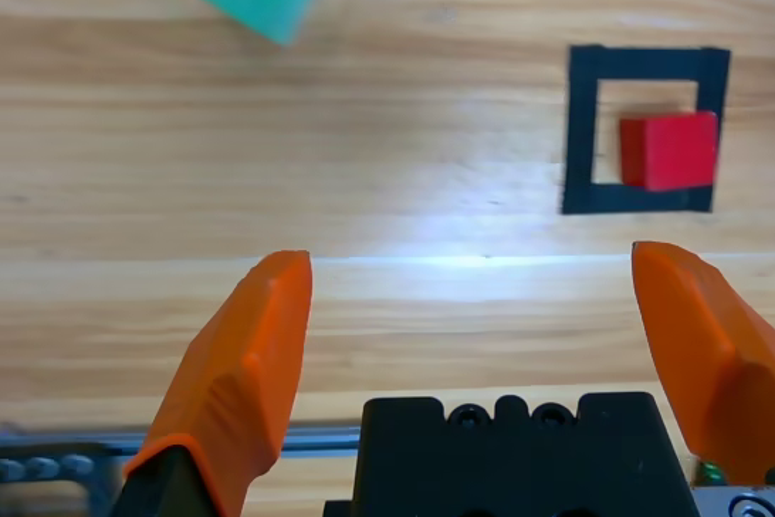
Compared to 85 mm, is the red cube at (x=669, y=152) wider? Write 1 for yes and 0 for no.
0
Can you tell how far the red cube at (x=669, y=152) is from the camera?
12.2 in
